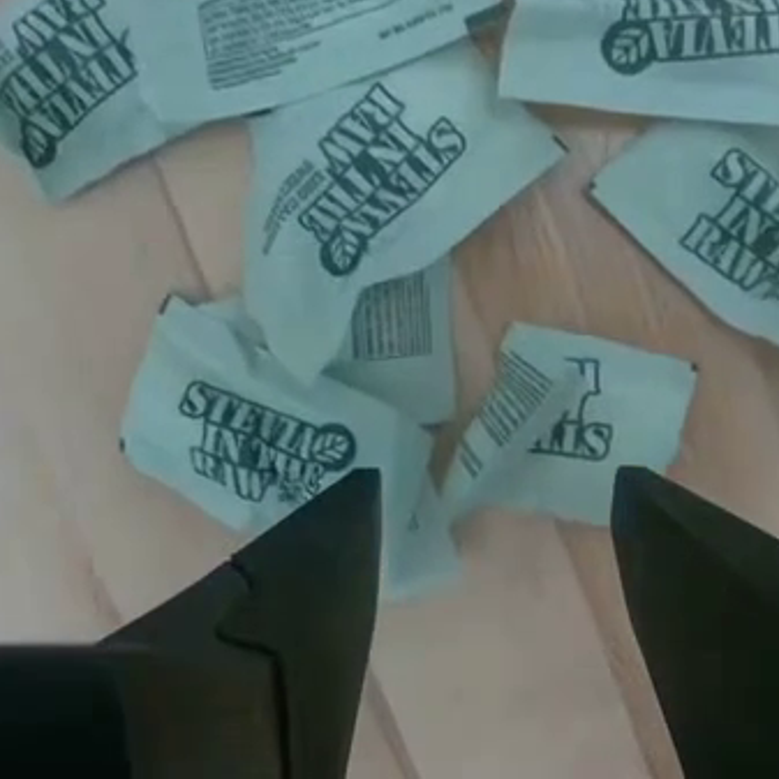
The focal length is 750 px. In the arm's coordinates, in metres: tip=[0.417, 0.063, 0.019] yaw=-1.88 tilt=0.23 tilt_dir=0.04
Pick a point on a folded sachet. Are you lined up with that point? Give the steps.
Folded sachet: at (569, 419)
Spot straight below the gripper: (498, 448)
Gap right in the image ≈ 0.012 m
Gap up in the image ≈ 0.005 m
Image right, in the arm's axes = (cos(yaw), sin(yaw)) = (cos(-1.88), sin(-1.88)) = (-0.304, -0.953)
Image up, in the arm's axes = (-sin(yaw), cos(yaw)) = (0.953, -0.304)
Move = gap right × image right + gap up × image up = 0.012 × (-0.304, -0.953) + 0.005 × (0.953, -0.304) = (0.001, -0.013) m
New position = tip + move = (0.417, 0.063) + (0.001, -0.013) = (0.418, 0.050) m
Length of the move = √(0.001² + (-0.013)²) = 0.013 m
Lined up (within 0.02 m)? 0.013 < 0.02, so yes
